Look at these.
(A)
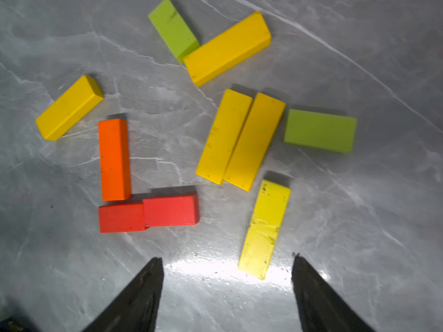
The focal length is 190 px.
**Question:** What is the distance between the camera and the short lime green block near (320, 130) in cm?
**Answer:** 18 cm

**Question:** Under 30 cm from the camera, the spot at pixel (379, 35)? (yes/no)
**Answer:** Yes

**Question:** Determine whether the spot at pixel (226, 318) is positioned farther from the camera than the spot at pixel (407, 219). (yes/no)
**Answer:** Yes

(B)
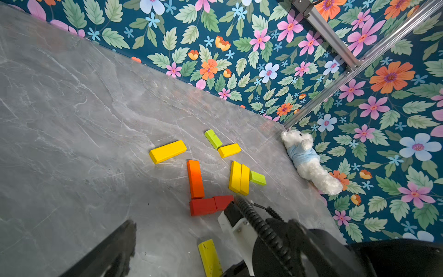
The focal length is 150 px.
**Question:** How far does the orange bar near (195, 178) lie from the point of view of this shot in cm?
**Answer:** 37 cm

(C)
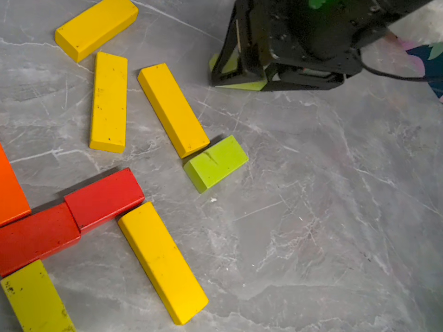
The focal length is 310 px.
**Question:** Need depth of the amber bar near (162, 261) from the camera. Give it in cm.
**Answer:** 24 cm

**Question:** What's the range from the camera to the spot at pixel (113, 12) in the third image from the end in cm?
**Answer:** 23 cm

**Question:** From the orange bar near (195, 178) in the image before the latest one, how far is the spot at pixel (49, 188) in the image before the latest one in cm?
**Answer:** 25 cm

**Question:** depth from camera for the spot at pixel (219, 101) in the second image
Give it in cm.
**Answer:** 67 cm

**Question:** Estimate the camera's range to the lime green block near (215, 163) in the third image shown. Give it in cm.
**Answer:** 30 cm

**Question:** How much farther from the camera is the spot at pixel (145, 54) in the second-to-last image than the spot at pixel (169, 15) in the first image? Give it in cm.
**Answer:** 33 cm

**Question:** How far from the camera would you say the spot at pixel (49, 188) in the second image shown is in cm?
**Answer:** 24 cm

